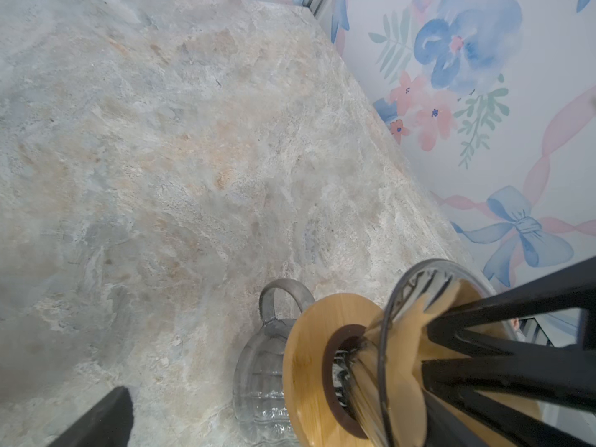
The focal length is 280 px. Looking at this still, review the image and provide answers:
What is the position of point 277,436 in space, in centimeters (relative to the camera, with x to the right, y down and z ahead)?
(-1.5, 13.9, 18.9)

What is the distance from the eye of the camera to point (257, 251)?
11.85 inches

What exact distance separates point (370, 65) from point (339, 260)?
1.447 ft

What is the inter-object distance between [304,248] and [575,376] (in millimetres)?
254

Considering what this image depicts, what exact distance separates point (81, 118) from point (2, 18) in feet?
0.40

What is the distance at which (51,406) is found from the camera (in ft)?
0.55

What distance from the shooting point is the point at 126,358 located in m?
0.20

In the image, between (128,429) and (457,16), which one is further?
(457,16)

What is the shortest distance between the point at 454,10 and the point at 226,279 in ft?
1.78

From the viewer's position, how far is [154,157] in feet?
0.93

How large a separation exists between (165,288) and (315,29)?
1.808ft

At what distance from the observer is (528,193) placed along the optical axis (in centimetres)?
50.6

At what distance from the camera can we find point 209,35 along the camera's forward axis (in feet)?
1.33

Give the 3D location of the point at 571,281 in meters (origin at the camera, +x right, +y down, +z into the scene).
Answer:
(0.116, 0.024, 0.132)

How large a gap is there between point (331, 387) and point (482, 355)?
0.08m

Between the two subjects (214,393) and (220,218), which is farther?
(220,218)

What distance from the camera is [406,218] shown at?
47.3cm

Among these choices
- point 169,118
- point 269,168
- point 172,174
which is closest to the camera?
point 172,174

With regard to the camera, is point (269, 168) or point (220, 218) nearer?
point (220, 218)

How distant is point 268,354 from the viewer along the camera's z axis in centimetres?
20.8

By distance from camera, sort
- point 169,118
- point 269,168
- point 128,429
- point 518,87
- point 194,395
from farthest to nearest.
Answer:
point 518,87 → point 269,168 → point 169,118 → point 194,395 → point 128,429

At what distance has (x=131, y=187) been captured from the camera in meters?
0.26

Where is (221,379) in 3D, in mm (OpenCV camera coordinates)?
(-66, 126, 229)
